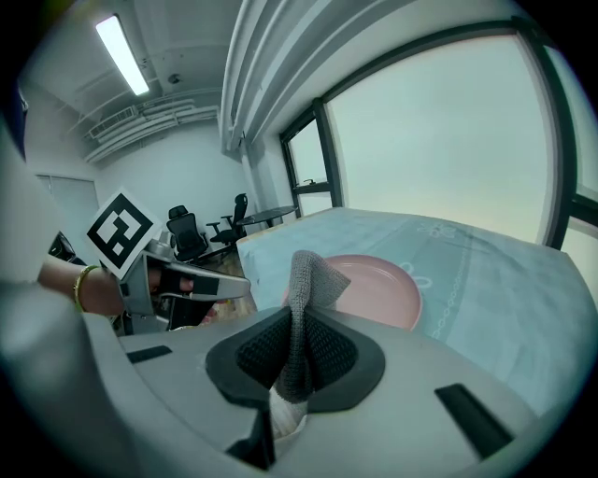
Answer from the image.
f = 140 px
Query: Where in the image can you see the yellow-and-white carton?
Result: No yellow-and-white carton in this image.
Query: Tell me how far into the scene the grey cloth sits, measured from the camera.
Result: Around 4.3 inches.
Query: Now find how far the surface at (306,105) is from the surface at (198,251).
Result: Around 94.0 inches.
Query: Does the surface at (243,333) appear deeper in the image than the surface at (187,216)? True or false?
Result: False.
